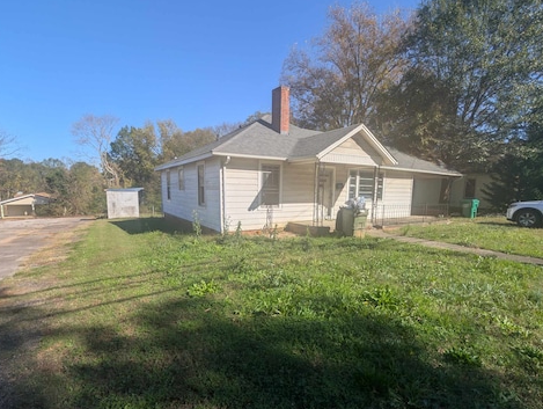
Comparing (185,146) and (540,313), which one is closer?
(540,313)

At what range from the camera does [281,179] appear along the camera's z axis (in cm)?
1143

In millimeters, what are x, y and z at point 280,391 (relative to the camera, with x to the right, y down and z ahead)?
(78, 1553, 2362)

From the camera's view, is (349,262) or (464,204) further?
(464,204)

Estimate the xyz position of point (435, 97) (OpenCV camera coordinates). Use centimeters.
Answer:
(1045, -664, 1942)

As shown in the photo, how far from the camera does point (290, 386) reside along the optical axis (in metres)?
2.41

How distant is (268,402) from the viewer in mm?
2219

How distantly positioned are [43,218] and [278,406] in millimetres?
31111

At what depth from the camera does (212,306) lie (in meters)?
4.09

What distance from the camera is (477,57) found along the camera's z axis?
58.0 ft

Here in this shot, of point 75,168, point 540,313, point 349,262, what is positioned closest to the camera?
point 540,313

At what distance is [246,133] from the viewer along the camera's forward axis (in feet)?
38.3

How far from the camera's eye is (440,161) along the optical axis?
20344mm

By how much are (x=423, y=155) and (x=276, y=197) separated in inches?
543

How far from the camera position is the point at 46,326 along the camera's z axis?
3.78 m

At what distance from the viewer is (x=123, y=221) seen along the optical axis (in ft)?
60.6

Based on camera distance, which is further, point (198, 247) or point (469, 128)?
point (469, 128)

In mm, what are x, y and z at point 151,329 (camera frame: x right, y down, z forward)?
(-1432, 1505, 3498)

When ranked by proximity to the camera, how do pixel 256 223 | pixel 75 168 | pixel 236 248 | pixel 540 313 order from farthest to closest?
pixel 75 168, pixel 256 223, pixel 236 248, pixel 540 313

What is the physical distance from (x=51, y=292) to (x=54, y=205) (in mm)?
29951

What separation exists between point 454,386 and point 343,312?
61.0 inches

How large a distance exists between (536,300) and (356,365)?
3270mm

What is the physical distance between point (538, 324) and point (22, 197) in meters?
44.1
